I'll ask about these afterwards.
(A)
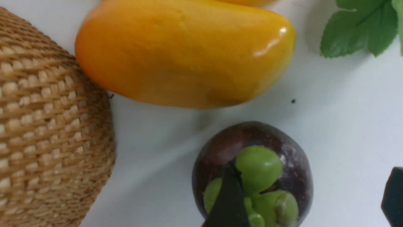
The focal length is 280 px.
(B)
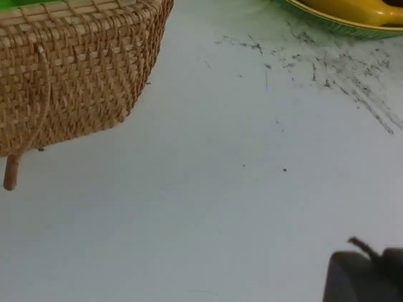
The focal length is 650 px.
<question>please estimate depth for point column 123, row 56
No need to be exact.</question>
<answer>0.39 m.</answer>
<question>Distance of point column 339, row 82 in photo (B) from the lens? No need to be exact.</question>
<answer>0.56 m.</answer>
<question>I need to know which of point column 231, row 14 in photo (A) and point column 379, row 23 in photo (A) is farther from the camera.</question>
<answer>Point column 379, row 23 in photo (A).</answer>
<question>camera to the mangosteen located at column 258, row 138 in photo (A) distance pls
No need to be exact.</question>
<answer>0.13 m.</answer>
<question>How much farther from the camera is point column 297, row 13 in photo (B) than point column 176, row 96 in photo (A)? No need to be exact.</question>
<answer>0.43 m.</answer>
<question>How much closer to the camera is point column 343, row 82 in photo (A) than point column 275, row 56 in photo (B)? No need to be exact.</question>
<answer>0.38 m.</answer>
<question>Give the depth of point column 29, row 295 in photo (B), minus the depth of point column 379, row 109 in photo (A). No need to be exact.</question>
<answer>0.22 m.</answer>
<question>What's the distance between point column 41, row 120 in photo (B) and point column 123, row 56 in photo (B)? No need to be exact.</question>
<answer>0.07 m.</answer>
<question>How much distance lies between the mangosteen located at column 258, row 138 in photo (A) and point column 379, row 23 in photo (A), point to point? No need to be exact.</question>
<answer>0.09 m.</answer>
